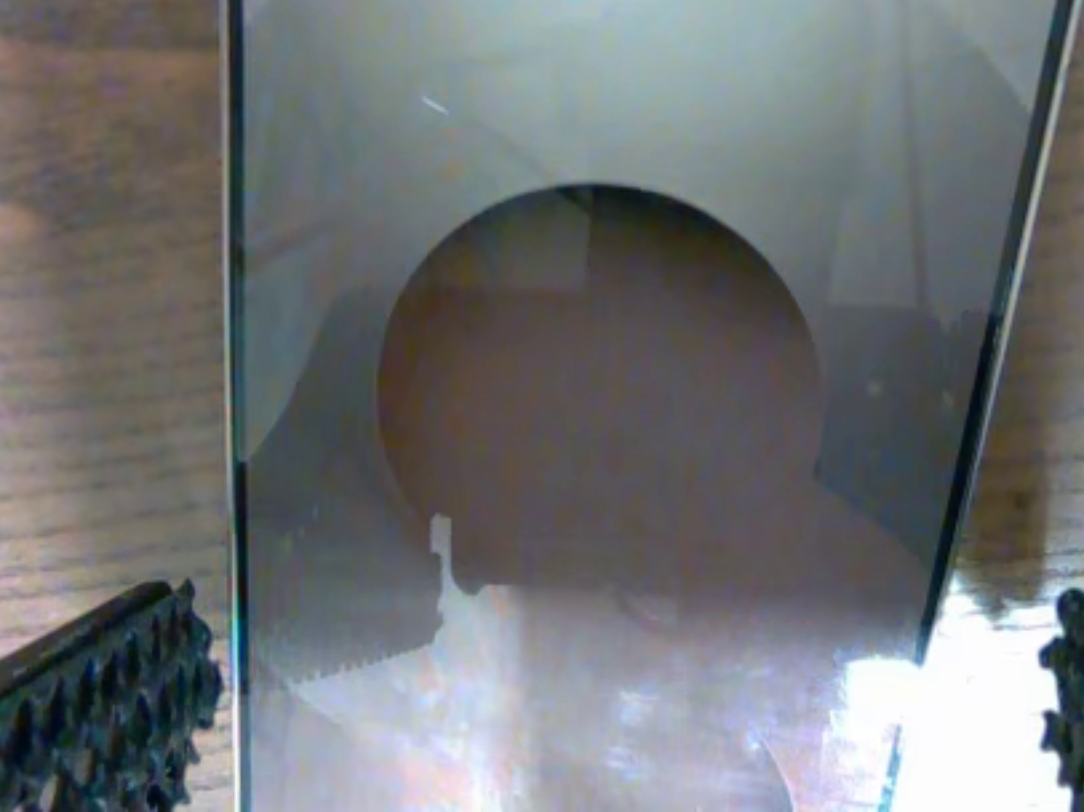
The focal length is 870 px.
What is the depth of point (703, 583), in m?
0.096
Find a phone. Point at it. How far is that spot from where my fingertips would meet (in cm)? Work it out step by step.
Where the fingertips would meet: pixel (639, 639), depth: about 9.5 cm
Phone: pixel (644, 92), depth: about 8.0 cm
Ahead = object depth - fingertip depth = 8.0 - 9.5 = -1.5 cm
Right of the fingertips: about 0.1 cm
Down from the fingertips: about -5.6 cm
Distance = sqrt(ahead^2 + right^2 + down^2) = sqrt((-1.5)^2 + 0.1^2 + (-5.6)^2) = 5.8 cm
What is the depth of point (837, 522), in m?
0.094
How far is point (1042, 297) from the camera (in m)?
0.093
